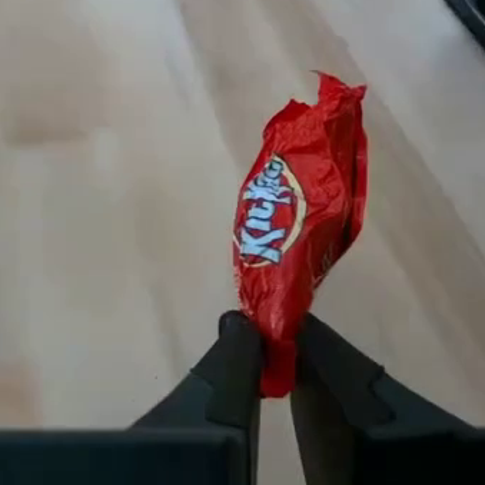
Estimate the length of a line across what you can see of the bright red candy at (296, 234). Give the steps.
Actual size ≈ 2.6 cm
Opposite edges: (236, 210), (343, 253)
Apparent size = √((343 − 236)² + (253 − 210)²) = 115 px
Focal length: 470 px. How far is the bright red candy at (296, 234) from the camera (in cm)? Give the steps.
Depth = focal length × actual size / apparent size = 470 × 2.6 / 115 = 10.6 cm
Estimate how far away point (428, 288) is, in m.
0.167
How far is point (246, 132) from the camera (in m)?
0.198
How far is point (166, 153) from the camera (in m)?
0.191
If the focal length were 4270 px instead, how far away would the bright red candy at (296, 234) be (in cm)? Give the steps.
Depth = focal length × actual size / apparent size = 4270 × 2.6 / 115 = 96.5 cm
